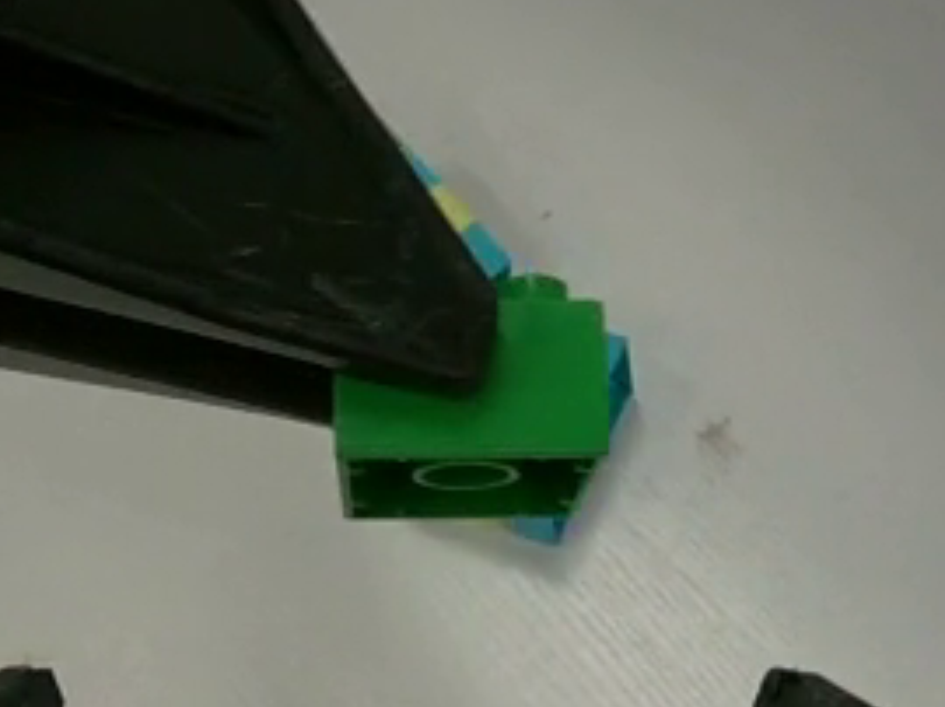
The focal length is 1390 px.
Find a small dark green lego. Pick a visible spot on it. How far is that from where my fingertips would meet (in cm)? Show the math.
Where the fingertips would meet: at (401, 699), depth ≈ 14.9 cm
Small dark green lego: at (509, 449), depth ≈ 15.8 cm
Forward = object depth - fingertip depth = 15.8 - 14.9 = 0.9 cm
Right of the fingertips ≈ 1.2 cm
Down from the fingertips ≈ -2.7 cm
Total distance = √(forward² + right² + down²) = √(0.9² + 1.2² + (-2.7)²) = 3.1 cm
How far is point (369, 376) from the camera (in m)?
0.158
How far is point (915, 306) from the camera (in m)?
0.453
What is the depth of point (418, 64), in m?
0.544
